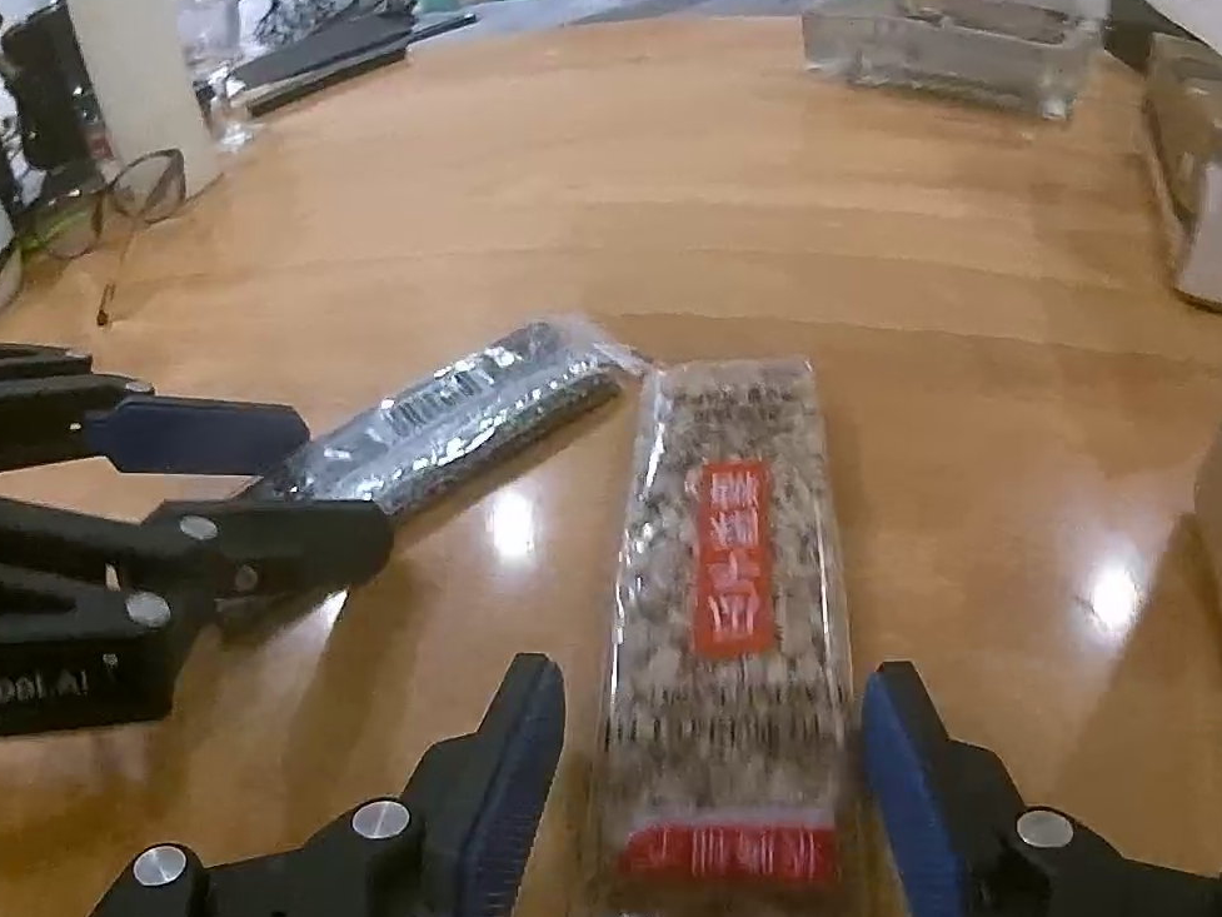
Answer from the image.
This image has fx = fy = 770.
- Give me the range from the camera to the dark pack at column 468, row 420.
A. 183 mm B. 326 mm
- A
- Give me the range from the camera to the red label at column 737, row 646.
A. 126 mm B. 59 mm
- A
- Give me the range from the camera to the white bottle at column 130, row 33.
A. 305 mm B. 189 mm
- A
